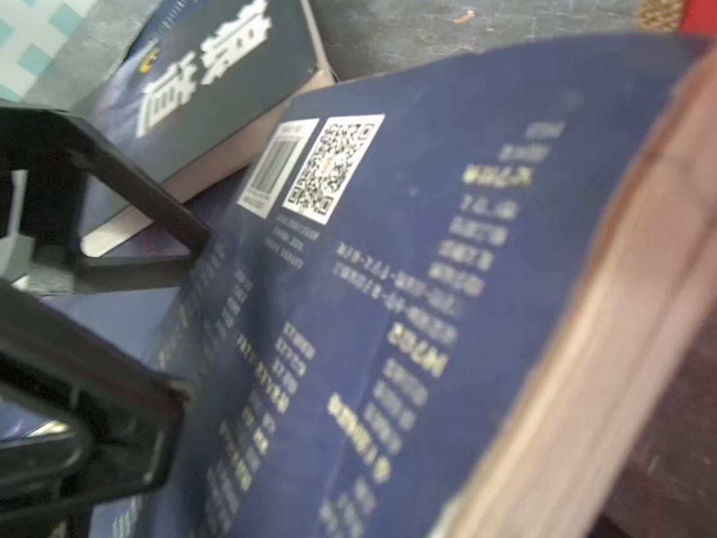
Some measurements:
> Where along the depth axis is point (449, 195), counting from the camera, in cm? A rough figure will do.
Approximately 7 centimeters.
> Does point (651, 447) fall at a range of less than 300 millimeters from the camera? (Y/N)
Y.
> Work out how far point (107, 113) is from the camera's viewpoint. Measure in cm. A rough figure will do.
Approximately 25 centimeters.
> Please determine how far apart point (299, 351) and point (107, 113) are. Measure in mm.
Approximately 250 millimeters.
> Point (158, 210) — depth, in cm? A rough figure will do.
Approximately 14 centimeters.
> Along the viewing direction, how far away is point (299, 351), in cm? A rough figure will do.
Approximately 9 centimeters.
